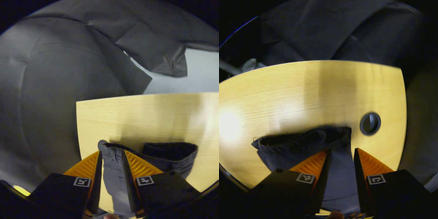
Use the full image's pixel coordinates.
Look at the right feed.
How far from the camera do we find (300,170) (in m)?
0.079

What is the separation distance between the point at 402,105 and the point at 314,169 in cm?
30.1

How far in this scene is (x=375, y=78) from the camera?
210 mm

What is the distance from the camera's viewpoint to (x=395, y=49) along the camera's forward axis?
251 mm

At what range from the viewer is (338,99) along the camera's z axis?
0.193 meters

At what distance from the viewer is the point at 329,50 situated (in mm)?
488

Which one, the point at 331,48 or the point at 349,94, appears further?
the point at 331,48

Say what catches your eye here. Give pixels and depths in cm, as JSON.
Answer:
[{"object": "light wooden table", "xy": [289, 91], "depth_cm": 17.1}]

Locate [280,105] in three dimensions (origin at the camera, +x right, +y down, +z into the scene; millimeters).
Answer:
(-91, -9, 170)

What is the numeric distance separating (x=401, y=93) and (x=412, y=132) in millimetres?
159

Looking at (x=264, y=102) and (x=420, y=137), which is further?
(x=420, y=137)

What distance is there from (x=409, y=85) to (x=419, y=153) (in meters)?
0.279

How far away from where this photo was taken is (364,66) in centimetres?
20.1

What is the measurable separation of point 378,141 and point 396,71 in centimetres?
25.0

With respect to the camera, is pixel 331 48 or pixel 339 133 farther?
pixel 331 48

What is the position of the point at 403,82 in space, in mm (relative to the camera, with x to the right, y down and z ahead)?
(236, -103, 235)

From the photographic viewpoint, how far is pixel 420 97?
19.4 centimetres

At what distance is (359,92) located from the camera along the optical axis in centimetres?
20.2
